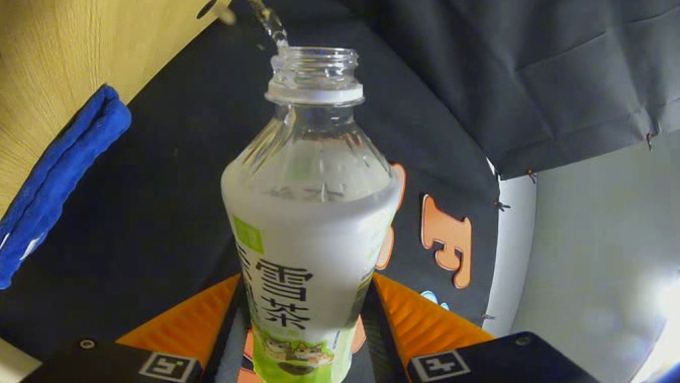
1. How far from the camera would you say the spot at pixel (456, 344) is? Write numbers in words.
nine centimetres
2. What depth would a depth sensor at the camera report for the spot at pixel (316, 106)? Write numbers in words.
eight centimetres
3. Out of the spot at pixel (160, 140) and the spot at pixel (378, 96), which is closer in?
the spot at pixel (160, 140)
4. Could you tell me how far apart the spot at pixel (160, 140) and the spot at pixel (478, 7) really are? Write numbers in words.
eighty-three centimetres
